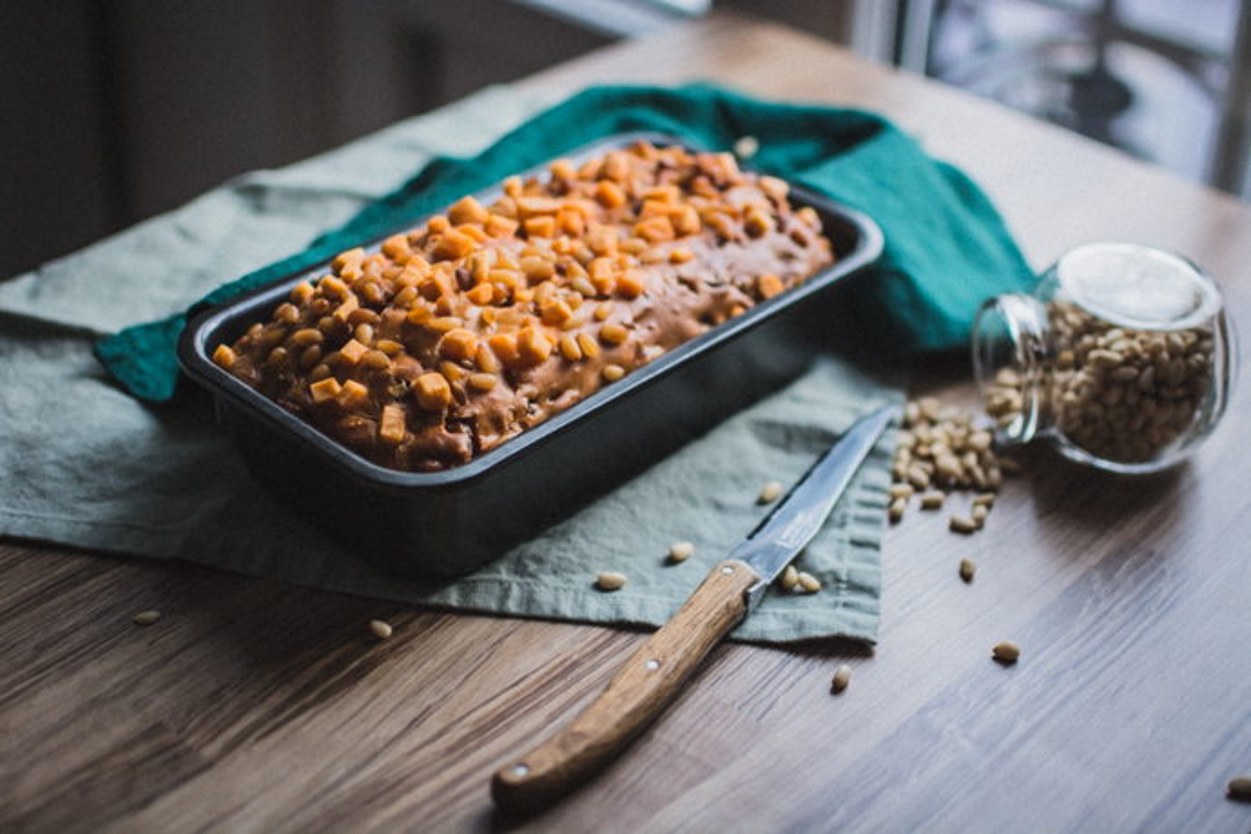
[INFO] depth of point (x=425, y=358): 23.5 inches
[INFO] the cake seen at (x=528, y=300) z distance from camera: 24.6 inches
[INFO] front-most of the folded cloth seen at (x=793, y=151), the knife seen at (x=688, y=631): the knife
[INFO] point (x=1213, y=474) observed depth: 26.0 inches
